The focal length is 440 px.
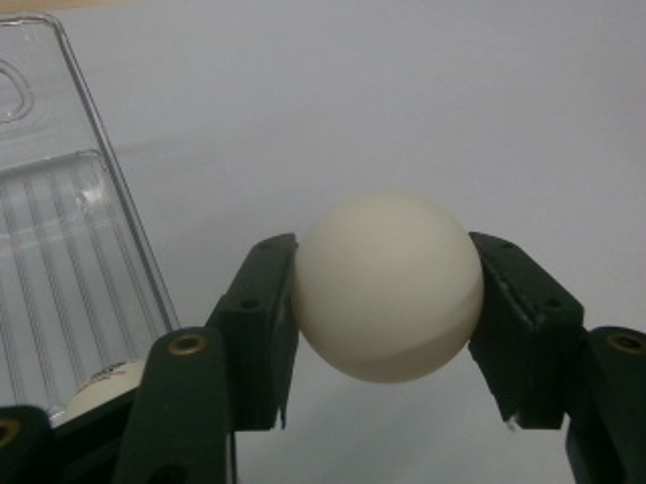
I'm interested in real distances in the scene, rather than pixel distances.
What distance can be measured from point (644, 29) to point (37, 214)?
490mm

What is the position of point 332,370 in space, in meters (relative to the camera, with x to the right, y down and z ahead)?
(0.004, 0.055, 0.190)

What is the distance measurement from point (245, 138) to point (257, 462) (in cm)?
16.4

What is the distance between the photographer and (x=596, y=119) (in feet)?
0.997

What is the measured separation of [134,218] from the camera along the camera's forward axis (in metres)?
0.213

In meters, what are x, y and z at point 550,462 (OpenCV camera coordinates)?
(0.098, 0.095, 0.183)

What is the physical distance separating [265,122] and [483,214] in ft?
0.447

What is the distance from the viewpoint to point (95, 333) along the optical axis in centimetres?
18.5

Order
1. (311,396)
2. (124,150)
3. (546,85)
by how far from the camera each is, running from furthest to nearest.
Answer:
1. (546,85)
2. (124,150)
3. (311,396)

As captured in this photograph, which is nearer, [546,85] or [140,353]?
[140,353]

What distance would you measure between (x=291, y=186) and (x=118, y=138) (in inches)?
3.74

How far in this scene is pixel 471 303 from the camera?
0.239ft

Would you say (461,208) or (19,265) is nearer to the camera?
(19,265)

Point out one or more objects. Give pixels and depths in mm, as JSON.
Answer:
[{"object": "ball", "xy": [386, 289], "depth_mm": 70}, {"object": "box", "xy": [11, 232], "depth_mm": 201}]

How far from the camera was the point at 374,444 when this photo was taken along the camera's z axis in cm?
17.7

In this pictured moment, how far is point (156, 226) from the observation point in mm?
213

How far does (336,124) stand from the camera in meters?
0.263

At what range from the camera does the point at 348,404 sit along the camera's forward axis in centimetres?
18.3
